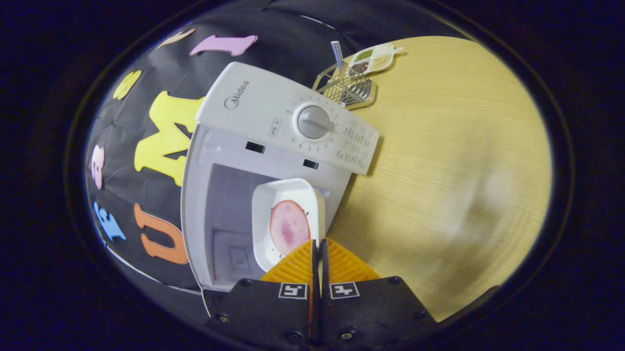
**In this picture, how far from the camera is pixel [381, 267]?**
166 mm

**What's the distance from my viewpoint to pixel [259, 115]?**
131 mm

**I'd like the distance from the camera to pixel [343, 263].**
95 mm

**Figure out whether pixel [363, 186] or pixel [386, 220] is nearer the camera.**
Pixel [386, 220]

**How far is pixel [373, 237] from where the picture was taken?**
197 mm

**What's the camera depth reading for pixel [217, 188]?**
176 mm

